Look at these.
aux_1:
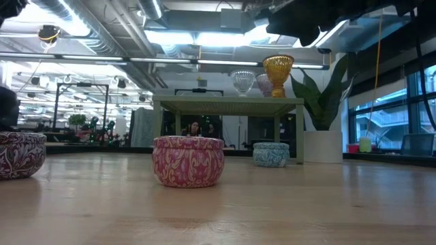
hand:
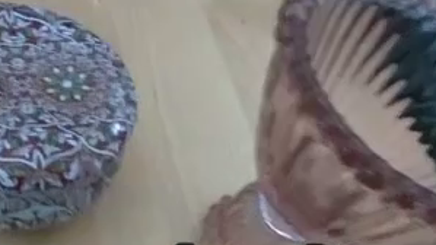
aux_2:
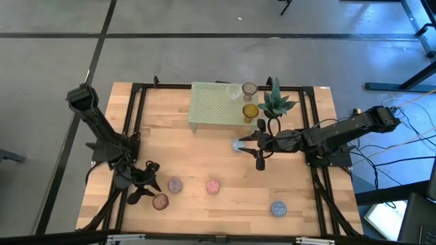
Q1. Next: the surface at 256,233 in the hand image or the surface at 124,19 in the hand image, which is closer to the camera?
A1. The surface at 256,233 in the hand image.

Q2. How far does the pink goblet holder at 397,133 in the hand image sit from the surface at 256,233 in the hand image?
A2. Approx. 51 millimetres.

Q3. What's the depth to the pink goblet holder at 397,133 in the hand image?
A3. Approx. 124 millimetres.

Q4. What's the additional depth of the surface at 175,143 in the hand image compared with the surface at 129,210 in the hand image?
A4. Approx. 25 millimetres.

